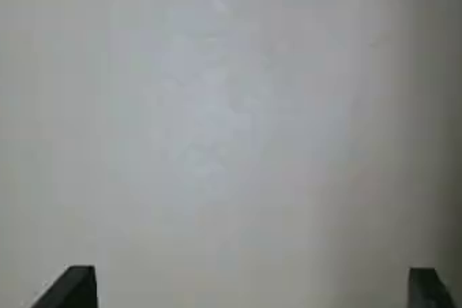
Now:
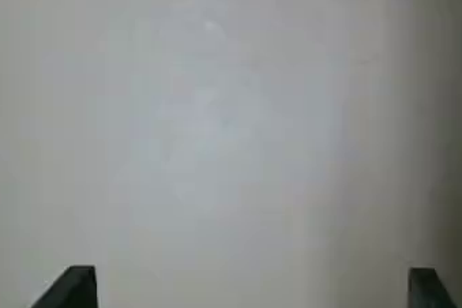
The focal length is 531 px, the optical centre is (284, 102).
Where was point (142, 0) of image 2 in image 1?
out of view
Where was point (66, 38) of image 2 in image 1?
[63, 20]
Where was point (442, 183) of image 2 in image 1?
[452, 171]
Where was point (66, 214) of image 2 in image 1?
[65, 201]
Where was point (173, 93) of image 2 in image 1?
[175, 77]
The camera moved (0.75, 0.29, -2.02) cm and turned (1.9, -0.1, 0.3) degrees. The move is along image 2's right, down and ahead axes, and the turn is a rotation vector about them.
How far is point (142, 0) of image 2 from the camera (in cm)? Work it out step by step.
Match in image 1: out of view, so can't triangulate
Estimated depth ≈ 57.0 cm
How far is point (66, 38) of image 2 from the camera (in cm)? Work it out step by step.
Match in image 1: (63, 20)
Lens distortion: small
Corrected for the turn = (63, 20) rotated by (-1.9, 0.1, -0.3) degrees = (65, 39)
Shift in x = 65 - 66 = -1 px, too small to triangulate
Estimated depth ≈ 58.5 cm
